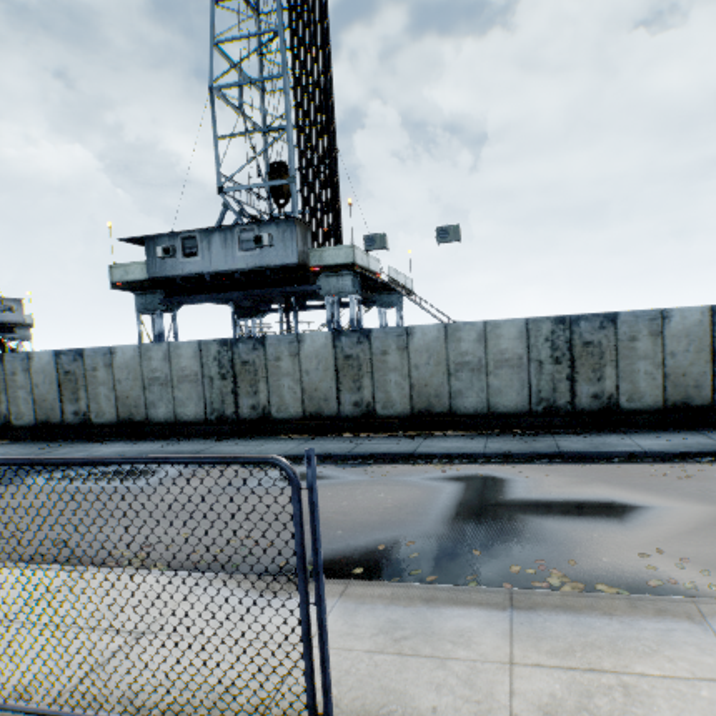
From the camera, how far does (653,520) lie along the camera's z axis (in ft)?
27.0

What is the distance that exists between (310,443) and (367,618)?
10918 mm

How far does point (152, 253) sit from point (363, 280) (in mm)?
9374

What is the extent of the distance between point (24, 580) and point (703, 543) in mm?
9383

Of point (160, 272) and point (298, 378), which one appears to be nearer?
point (298, 378)

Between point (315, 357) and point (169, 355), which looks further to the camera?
point (169, 355)

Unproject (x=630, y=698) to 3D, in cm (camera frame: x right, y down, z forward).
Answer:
(213, 266, 391)

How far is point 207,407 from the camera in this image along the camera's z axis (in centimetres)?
1888

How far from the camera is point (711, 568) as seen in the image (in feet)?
21.0

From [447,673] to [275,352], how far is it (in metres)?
14.4

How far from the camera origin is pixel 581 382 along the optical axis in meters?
15.4

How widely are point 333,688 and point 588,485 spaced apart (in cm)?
781

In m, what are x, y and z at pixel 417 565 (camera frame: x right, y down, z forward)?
(0.83, 2.89, 7.19)

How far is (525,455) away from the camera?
13053mm

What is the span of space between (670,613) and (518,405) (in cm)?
1105

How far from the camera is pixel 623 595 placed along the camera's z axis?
5.52m

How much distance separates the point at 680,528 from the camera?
780 cm

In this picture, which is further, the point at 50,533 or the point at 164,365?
the point at 164,365

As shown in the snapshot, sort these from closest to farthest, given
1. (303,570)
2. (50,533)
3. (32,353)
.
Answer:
(303,570), (50,533), (32,353)

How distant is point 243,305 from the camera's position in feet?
104

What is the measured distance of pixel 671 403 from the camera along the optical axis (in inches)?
581

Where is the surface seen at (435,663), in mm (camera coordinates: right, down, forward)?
(696, 2736, 4568)

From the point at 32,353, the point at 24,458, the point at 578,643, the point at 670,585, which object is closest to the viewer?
the point at 24,458
